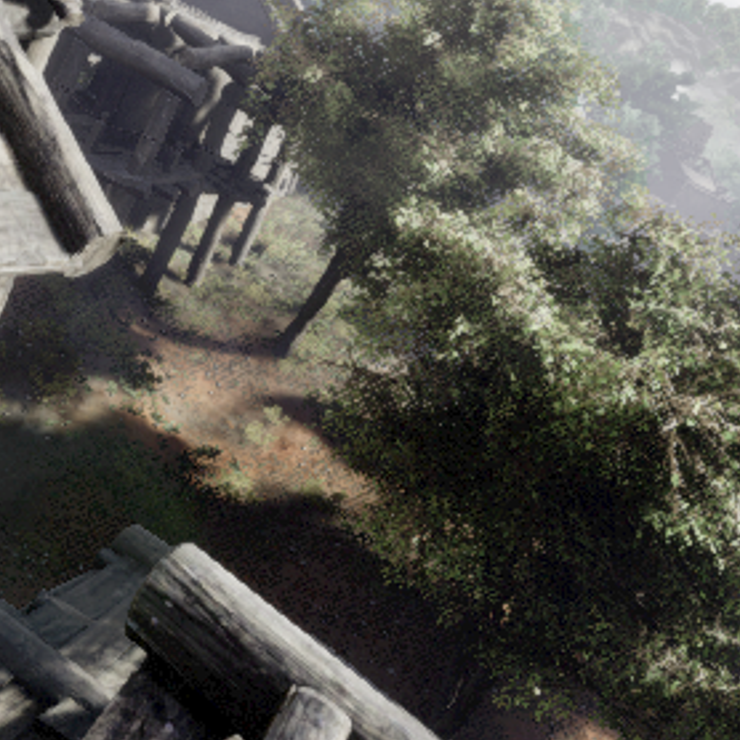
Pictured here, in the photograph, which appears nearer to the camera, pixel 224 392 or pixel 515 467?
pixel 515 467

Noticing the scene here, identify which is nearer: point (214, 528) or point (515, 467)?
point (515, 467)

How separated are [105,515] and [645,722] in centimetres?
810

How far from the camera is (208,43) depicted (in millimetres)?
17969

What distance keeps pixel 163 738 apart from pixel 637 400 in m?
4.78

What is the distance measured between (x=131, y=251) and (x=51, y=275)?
4165mm

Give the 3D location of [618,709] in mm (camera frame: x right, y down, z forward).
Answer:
(2240, 3055, 8905)

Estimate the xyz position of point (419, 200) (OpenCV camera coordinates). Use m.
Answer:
(0.84, -3.09, 15.17)

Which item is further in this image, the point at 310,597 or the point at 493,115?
the point at 493,115

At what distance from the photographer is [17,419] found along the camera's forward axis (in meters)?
13.9

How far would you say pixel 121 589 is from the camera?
8.35 meters

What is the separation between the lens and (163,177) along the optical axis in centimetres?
1692

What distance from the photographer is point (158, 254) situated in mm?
18781

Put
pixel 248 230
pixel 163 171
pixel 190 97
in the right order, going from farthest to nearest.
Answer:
pixel 248 230, pixel 163 171, pixel 190 97

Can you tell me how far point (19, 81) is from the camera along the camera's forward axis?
6.00 metres

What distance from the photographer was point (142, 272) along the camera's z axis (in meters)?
20.3

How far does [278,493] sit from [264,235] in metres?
11.1

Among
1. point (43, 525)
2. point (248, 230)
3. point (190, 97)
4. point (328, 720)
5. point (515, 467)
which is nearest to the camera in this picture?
point (328, 720)

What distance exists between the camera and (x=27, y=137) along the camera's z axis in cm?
597

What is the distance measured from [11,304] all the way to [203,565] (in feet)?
43.8

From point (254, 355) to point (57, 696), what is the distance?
13.2 m

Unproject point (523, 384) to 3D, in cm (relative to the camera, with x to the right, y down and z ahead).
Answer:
(156, 8, 936)

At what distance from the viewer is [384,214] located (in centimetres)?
1516
